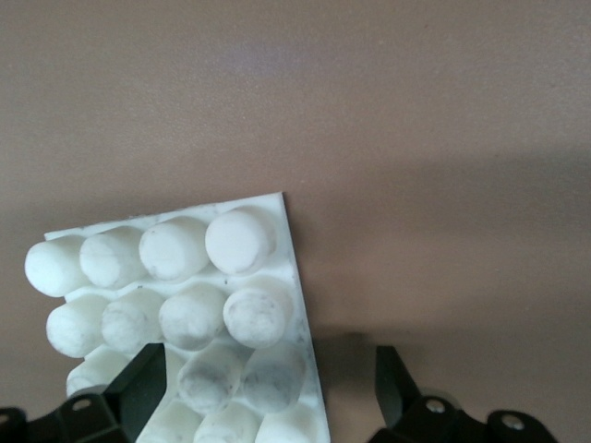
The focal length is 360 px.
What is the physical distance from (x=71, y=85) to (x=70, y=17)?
2.9 centimetres

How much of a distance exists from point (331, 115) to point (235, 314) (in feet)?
0.292

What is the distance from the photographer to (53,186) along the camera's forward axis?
0.179 meters

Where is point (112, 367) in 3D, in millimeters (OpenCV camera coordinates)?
(-93, 72, 177)

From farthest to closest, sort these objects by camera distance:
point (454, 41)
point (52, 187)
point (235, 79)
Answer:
point (52, 187), point (235, 79), point (454, 41)

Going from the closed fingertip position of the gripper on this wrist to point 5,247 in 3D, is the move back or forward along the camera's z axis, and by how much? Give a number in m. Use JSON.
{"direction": "forward", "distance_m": 0.030}

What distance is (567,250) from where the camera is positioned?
134mm

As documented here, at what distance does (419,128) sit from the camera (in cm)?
13.6

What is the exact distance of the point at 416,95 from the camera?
133mm

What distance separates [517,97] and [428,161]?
0.120 feet

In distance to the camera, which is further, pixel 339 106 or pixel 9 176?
pixel 9 176

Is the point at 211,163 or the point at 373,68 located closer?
the point at 373,68

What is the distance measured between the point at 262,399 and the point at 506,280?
11.1cm

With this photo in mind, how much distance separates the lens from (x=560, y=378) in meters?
0.144

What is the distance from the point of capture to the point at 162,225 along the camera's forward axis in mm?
147

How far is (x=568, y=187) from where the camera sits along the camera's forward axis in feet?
0.423

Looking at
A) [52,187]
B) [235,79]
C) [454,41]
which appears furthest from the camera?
[52,187]

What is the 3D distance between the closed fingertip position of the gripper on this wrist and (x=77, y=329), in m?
0.093

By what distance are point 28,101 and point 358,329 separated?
190 millimetres

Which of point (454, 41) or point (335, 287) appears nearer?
point (454, 41)

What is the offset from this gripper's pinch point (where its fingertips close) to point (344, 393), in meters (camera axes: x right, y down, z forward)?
(0.033, 0.021, 0.005)

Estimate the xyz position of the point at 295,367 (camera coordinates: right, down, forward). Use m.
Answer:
(-0.001, 0.062, 0.153)

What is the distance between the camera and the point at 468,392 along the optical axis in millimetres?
155

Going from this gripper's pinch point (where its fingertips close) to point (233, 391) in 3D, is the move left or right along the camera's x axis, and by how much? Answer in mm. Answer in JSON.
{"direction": "left", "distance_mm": 19}

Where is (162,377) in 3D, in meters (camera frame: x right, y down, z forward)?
(-0.056, 0.064, 0.147)

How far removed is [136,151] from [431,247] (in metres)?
0.137

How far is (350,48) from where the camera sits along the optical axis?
13.5 centimetres
